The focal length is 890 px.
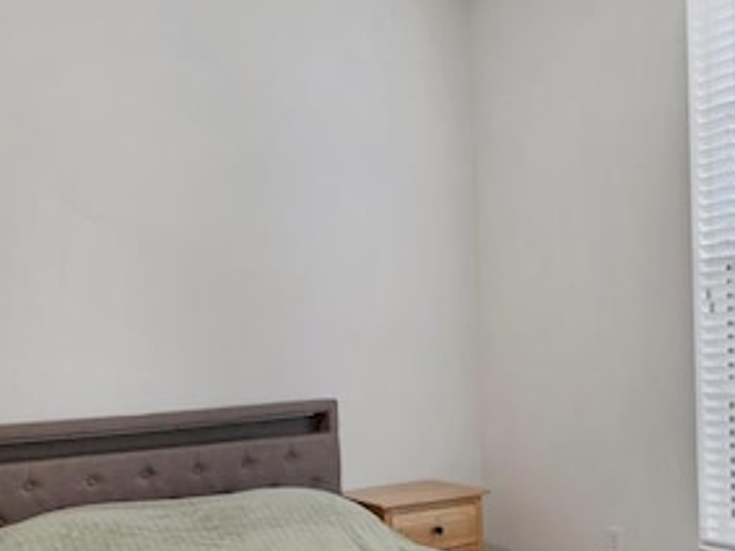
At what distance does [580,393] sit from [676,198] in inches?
30.8

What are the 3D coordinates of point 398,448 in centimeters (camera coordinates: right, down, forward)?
(12, 70, 352)

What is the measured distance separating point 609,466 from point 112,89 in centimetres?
216

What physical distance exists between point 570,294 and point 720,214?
65cm

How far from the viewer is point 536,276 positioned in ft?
11.5

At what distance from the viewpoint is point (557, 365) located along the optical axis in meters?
3.40

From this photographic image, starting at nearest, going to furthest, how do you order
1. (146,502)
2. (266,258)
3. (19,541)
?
1. (19,541)
2. (146,502)
3. (266,258)

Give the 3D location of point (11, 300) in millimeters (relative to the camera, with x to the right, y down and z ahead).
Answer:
(-1105, 81, 2735)

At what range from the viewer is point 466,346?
12.3 feet

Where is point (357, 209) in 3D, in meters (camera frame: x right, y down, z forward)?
(-0.04, -0.25, 3.50)

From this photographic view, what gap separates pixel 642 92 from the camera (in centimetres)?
315

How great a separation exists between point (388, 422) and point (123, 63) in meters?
1.64

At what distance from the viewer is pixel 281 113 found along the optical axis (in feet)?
11.0

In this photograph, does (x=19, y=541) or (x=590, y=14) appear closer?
(x=19, y=541)

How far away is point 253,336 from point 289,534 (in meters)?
0.83

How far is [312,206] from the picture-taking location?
133 inches

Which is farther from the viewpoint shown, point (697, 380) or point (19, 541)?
point (697, 380)

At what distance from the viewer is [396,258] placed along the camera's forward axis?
359cm

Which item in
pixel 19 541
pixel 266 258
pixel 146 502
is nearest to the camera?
pixel 19 541

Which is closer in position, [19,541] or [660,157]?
[19,541]

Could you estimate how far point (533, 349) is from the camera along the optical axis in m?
3.51

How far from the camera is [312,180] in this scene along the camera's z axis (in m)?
3.40

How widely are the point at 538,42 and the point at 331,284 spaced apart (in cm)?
123
